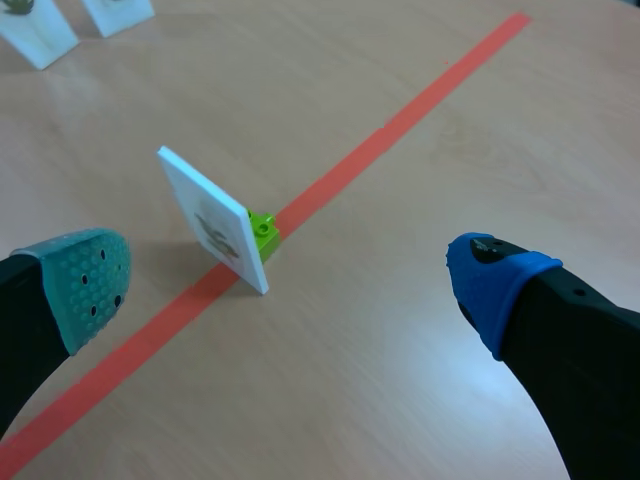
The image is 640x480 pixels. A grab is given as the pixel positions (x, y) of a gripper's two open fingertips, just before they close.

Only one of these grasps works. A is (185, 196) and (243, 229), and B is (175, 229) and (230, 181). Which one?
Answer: B

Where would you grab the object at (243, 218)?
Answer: [[182, 235], [239, 188]]

